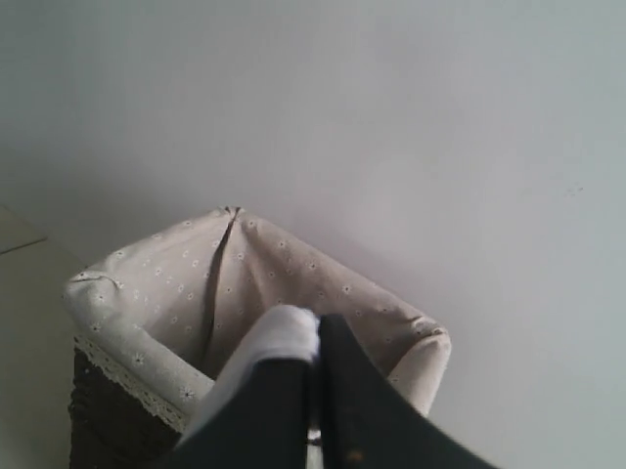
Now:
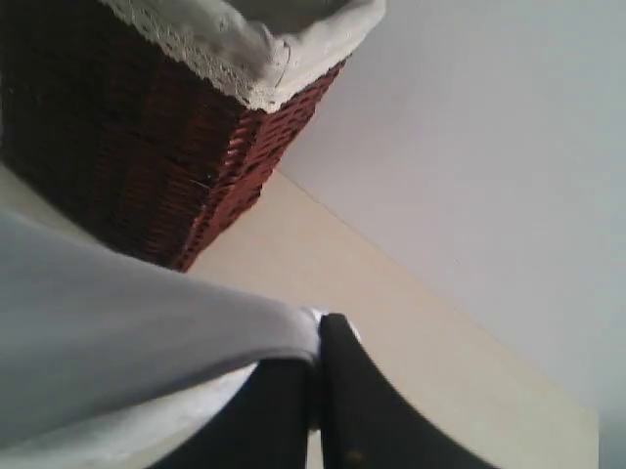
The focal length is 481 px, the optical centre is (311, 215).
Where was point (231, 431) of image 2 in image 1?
on the gripper
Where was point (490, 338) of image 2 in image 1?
out of view
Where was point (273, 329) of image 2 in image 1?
moved
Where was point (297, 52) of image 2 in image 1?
out of view
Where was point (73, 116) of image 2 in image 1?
out of view
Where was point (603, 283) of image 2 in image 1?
out of view
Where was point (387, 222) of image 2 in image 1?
out of view
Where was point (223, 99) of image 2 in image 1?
out of view
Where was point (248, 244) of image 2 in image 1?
out of view
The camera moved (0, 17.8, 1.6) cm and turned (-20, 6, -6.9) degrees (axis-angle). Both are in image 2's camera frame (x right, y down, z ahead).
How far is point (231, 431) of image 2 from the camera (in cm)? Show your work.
In image 1: it moves with the camera, so can't triangulate
Depth by eye ≈ 7.0 cm
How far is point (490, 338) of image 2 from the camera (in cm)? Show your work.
In image 1: out of view, so can't triangulate
Depth by eye ≈ 81.1 cm
